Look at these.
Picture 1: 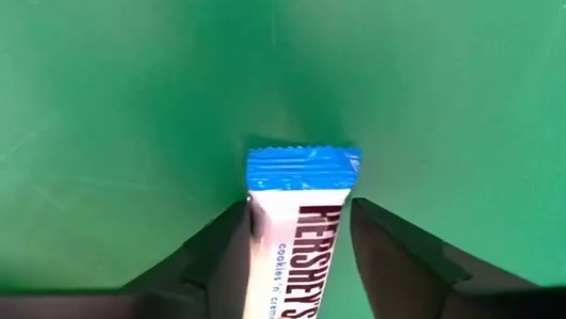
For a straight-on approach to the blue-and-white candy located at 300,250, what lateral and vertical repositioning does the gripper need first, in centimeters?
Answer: right 0.0cm, then down 0.5cm
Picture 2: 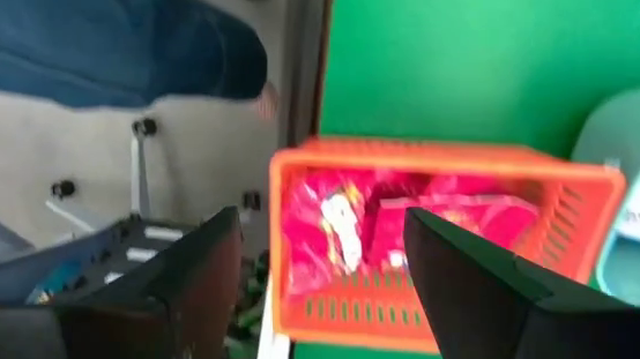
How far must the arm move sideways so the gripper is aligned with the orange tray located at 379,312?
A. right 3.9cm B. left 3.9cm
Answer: A
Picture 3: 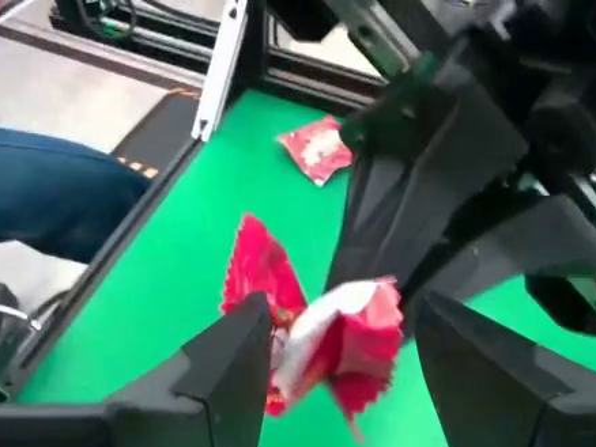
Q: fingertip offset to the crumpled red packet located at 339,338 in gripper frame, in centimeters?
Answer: left 0.1cm, then down 0.1cm, then back 0.7cm
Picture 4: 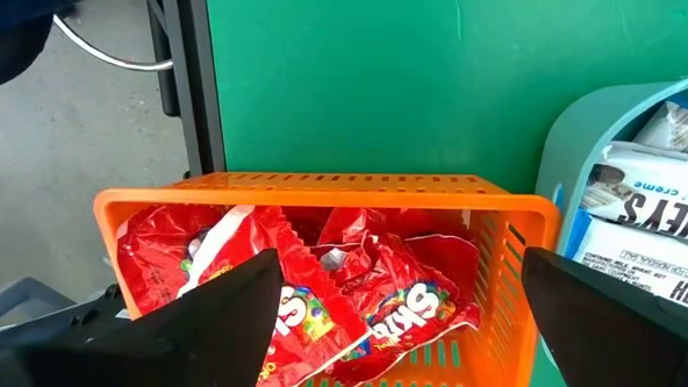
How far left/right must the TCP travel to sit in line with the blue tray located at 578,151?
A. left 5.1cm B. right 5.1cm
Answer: B
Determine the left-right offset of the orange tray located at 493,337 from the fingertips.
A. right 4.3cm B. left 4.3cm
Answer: A
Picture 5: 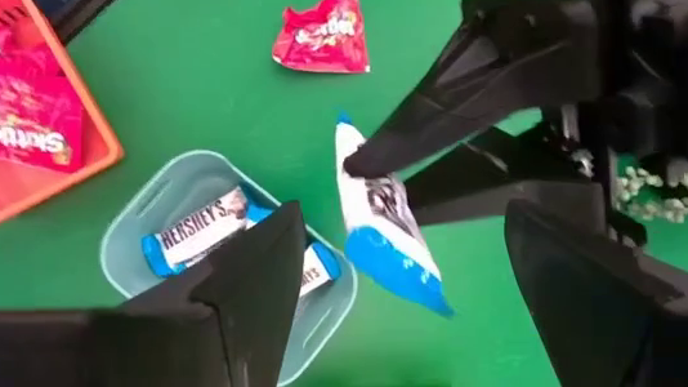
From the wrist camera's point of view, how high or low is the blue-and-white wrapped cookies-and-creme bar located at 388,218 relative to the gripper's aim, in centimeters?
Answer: up 0.2cm
